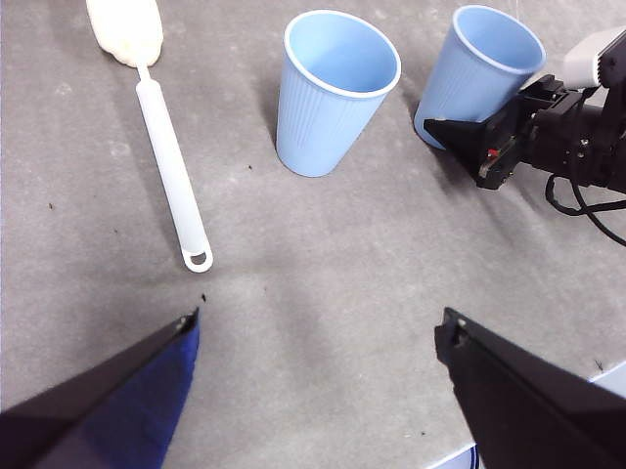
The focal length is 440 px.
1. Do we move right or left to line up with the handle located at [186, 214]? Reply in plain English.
Relative to the gripper, the handle is on the left.
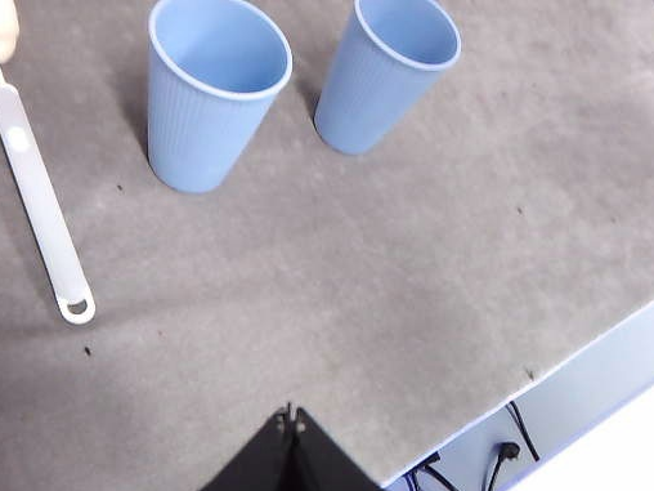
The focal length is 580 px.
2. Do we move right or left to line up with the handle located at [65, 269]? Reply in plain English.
Relative to the gripper, the handle is on the left.
